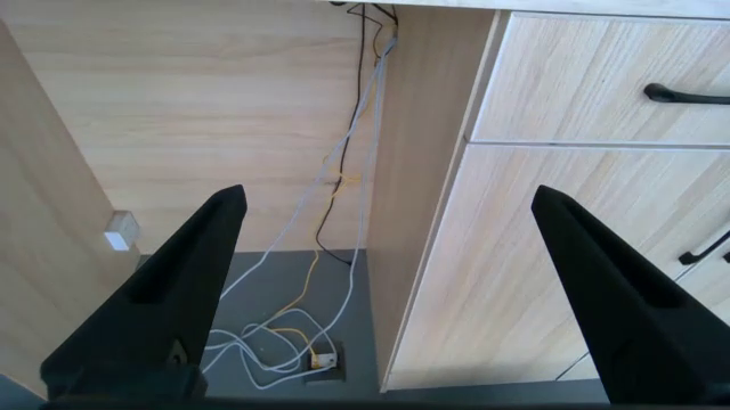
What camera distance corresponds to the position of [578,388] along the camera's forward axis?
3.184 feet

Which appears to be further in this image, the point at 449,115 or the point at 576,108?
the point at 449,115

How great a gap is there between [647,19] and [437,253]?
0.334m

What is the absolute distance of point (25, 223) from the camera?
0.801 meters

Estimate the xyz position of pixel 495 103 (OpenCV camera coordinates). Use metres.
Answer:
(0.124, -0.111, 0.361)

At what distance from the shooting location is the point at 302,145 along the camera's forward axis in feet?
3.298

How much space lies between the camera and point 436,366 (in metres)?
0.840

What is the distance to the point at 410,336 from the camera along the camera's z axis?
0.727 metres

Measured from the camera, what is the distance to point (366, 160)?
3.426ft

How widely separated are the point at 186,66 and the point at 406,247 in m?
0.634

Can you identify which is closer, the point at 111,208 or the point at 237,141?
the point at 237,141

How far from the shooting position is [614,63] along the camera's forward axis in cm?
33.8

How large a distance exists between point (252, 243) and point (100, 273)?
0.422 m

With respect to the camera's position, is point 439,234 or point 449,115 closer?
point 449,115

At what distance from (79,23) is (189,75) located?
0.216 meters

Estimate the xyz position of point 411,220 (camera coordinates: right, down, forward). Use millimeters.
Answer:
(74, 2, 613)

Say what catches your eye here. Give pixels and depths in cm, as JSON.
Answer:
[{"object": "drawer handle", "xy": [688, 96], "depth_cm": 35.5}]

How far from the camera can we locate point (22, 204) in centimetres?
79.4
